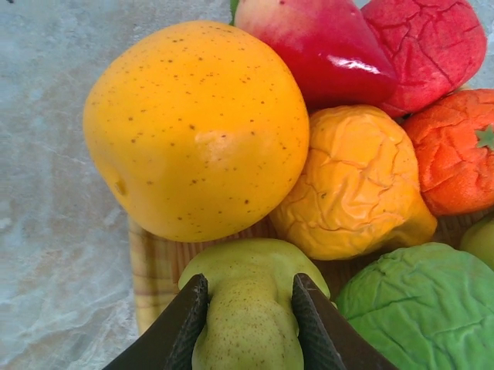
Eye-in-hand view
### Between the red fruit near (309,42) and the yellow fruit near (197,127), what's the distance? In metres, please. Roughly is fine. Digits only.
0.06

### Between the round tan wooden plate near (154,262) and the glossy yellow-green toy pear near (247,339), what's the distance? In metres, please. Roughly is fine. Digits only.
0.08

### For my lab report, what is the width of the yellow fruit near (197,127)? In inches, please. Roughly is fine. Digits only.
3

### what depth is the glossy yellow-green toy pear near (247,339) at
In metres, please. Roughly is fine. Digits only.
0.07

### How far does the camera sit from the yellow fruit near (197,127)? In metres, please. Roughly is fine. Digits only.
0.08

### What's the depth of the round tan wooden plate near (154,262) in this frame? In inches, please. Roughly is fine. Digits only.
5

